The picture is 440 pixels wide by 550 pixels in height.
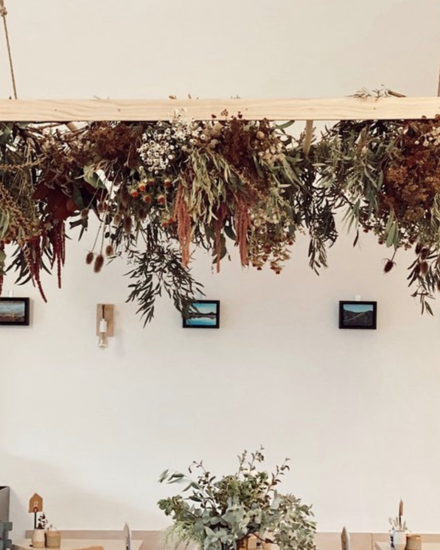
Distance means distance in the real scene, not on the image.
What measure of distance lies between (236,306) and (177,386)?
0.77 m

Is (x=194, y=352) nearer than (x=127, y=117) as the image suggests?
No

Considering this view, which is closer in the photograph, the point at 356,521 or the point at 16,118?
the point at 16,118

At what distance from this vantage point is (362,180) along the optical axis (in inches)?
142

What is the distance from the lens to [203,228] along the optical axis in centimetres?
369

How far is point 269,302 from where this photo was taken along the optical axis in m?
6.81

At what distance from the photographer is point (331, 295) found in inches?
268

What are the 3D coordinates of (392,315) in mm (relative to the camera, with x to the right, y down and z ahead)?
(1336, 316, 6780)

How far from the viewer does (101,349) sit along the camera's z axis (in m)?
6.77

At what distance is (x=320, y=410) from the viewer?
264 inches

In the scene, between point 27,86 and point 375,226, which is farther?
point 27,86

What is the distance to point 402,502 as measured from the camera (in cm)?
639

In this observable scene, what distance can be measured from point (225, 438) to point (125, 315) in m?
1.22

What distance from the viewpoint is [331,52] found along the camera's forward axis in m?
6.94

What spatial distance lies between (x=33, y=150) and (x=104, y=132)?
348mm

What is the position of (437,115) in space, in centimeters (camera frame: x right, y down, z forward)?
(84, -62, 342)

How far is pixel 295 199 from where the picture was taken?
4114mm

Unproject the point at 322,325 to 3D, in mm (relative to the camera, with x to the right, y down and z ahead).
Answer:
(796, 387, 6779)

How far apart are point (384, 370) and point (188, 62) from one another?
287 cm

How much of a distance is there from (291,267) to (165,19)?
2211 millimetres

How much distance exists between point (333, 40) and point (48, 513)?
14.0 ft
